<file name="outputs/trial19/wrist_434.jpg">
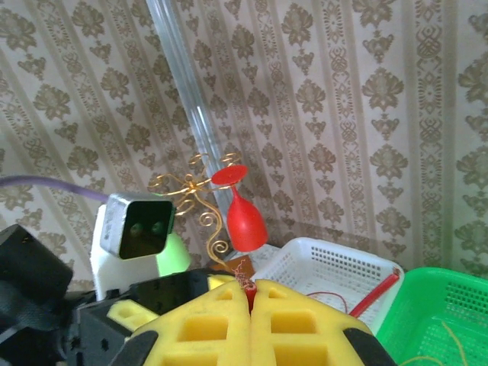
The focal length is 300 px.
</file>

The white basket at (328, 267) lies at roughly 0.690m from the camera.
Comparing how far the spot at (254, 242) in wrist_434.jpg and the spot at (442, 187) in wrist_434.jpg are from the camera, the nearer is the spot at (442, 187) in wrist_434.jpg.
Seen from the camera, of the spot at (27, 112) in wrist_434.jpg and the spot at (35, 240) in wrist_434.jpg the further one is the spot at (27, 112) in wrist_434.jpg.
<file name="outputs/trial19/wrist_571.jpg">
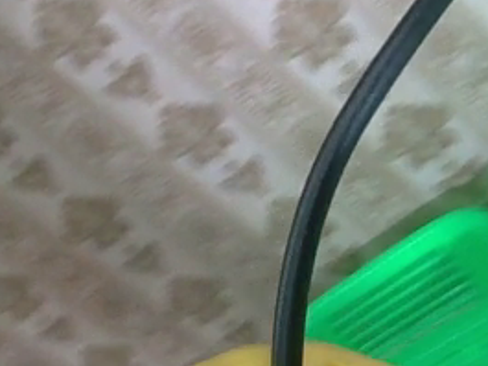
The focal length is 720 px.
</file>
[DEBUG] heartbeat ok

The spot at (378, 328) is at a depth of 0.681m.
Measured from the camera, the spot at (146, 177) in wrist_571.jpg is 0.665m away.
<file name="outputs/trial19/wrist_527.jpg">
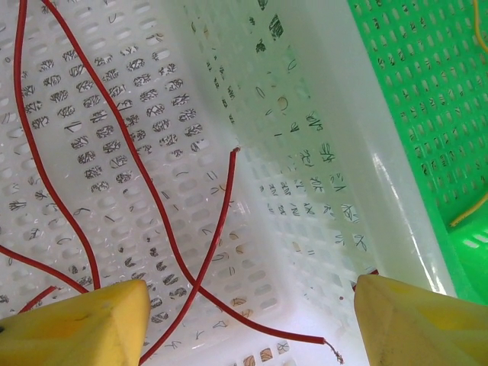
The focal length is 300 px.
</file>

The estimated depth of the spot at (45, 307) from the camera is 0.074m.
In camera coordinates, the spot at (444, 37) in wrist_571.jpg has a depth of 0.568m.
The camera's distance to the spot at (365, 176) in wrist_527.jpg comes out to 0.085m.
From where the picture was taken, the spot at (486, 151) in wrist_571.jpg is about 0.625m away.
